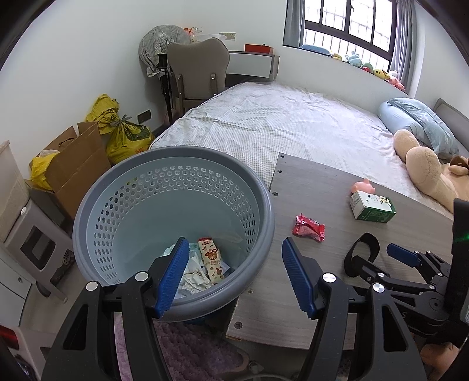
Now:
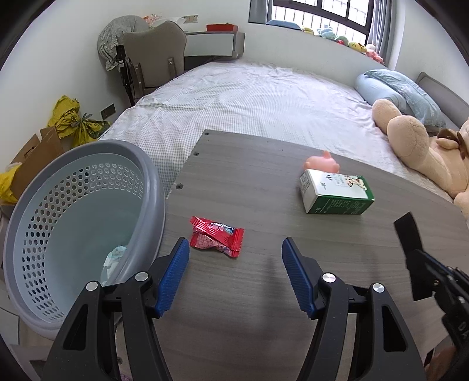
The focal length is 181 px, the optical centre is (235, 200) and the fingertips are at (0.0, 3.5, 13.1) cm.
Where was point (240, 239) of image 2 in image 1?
[323, 230]
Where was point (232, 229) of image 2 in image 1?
[318, 224]
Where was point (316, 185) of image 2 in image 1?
[363, 201]
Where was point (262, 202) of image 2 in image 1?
[329, 209]
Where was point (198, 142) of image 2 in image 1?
[275, 162]
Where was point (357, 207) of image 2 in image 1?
[385, 217]
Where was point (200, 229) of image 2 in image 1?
[304, 222]
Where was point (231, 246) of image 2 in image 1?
[319, 234]
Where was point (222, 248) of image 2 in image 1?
[315, 235]
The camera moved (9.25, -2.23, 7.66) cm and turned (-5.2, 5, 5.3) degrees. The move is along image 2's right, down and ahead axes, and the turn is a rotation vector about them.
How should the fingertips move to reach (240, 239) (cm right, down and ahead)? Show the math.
In image 1: (323, 230)
Lens distortion: too large to triangulate
Estimated depth ~ 14.7 cm
Right of the camera = (x - centre x) * depth / focal length = (240 - 235) * 14.7 / 181 = 0.4 cm
Down from the camera = (y - centre y) * depth / focal length = (239 - 200) * 14.7 / 181 = 3.2 cm
From the fingertips = (right, down, depth) - fingertips = (0.4, 3.2, 14.7) - (0.0, 3.5, 13.1) = (0.4, -0.3, 1.6) cm
Between the fingers? no
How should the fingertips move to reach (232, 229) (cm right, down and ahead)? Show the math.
In image 1: (318, 224)
Lens distortion: too large to triangulate
Estimated depth ~ 14.8 cm
Right of the camera = (x - centre x) * depth / focal length = (232 - 235) * 14.8 / 181 = -0.2 cm
Down from the camera = (y - centre y) * depth / focal length = (229 - 200) * 14.8 / 181 = 2.4 cm
From the fingertips = (right, down, depth) - fingertips = (-0.2, 2.4, 14.8) - (0.0, 3.5, 13.1) = (-0.2, -1.1, 1.7) cm
Between the fingers? no
